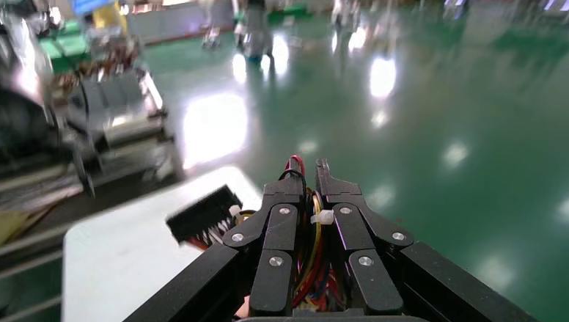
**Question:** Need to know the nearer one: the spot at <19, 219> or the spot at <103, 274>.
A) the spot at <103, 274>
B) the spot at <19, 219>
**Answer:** A) the spot at <103, 274>

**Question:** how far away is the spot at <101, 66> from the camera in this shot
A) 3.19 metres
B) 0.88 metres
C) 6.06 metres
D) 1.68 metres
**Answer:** D) 1.68 metres

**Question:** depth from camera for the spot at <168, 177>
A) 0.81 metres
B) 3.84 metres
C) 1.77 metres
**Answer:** C) 1.77 metres

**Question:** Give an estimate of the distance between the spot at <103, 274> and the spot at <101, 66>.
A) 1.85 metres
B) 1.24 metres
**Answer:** B) 1.24 metres

